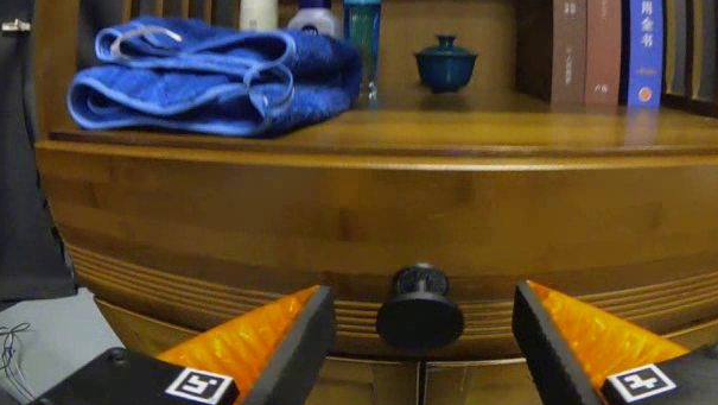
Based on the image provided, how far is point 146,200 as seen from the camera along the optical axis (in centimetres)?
20.3

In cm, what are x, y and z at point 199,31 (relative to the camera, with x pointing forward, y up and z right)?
(27.4, 15.2, -13.9)

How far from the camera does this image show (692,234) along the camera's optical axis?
0.523ft

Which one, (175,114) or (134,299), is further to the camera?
(134,299)

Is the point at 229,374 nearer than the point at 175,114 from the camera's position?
Yes

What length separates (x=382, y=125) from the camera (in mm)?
225

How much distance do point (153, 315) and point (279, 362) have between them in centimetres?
19.7

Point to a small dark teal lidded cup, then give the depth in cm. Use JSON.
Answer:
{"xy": [444, 64], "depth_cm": 36.4}

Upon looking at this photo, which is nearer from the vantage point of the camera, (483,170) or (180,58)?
(483,170)

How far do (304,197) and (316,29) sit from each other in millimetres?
285

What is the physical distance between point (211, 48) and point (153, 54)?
1.65 inches

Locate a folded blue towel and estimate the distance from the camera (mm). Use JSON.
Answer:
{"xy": [214, 77], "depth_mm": 194}

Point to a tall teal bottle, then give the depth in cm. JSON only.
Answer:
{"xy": [363, 27], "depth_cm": 35.0}

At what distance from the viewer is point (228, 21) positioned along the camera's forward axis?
436mm

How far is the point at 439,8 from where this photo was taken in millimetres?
436

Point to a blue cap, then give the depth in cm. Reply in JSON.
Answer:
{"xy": [312, 10], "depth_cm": 36.9}

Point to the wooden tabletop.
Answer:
(487,128)

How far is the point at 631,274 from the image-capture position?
0.176 m

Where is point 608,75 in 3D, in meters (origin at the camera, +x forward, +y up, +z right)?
(0.299, 0.134, 0.238)

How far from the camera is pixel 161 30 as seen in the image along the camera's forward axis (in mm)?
207

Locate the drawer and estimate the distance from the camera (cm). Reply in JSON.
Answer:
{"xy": [427, 217], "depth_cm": 17.7}

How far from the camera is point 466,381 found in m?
0.218

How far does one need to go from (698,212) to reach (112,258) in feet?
1.209
